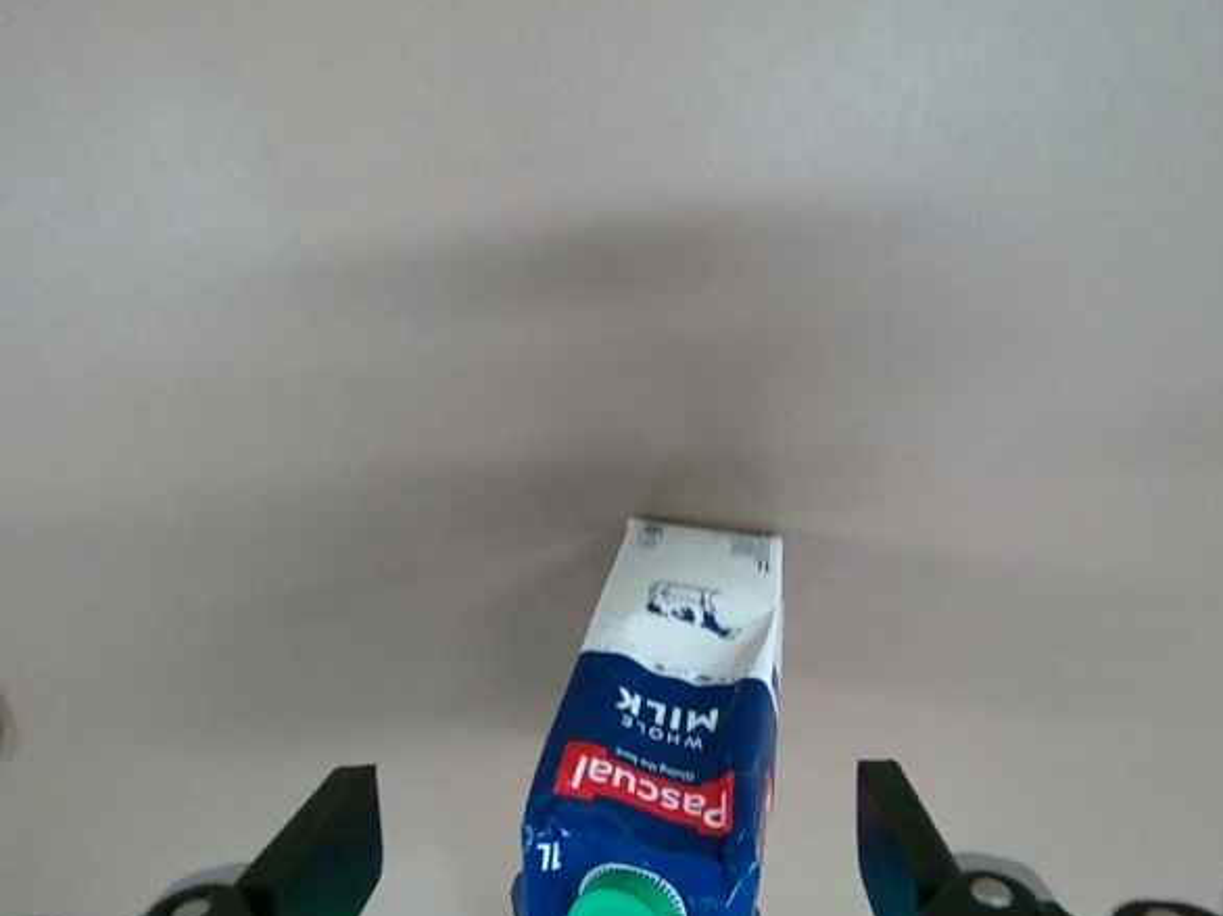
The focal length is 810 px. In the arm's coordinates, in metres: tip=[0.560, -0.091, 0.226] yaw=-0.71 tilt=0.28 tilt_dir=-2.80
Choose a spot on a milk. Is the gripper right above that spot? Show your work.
Milk: pixel (668, 752)
Where the gripper would land: (713, 438)
Error right in the picture ≈ -0.001 m
Error up in the picture ≈ -0.059 m
Picture right, in the arm's axes = (cos(yaw), sin(yaw)) = (cos(-0.71), sin(-0.71)) = (0.758, -0.652)
Picture up, in the arm's axes = (-sin(yaw), cos(yaw)) = (0.652, 0.758)
Move = error right × picture right + error up × picture up = -0.001 × (0.758, -0.652) + (-0.059) × (0.652, 0.758) = (-0.039, -0.044) m
Goal = tip + move = (0.560, -0.091) + (-0.039, -0.044) = (0.521, -0.135) m
Length of the move = √((-0.039)² + (-0.044)²) = 0.059 m
Lined up (within 0.02 m)? 0.059 ≥ 0.02, so no
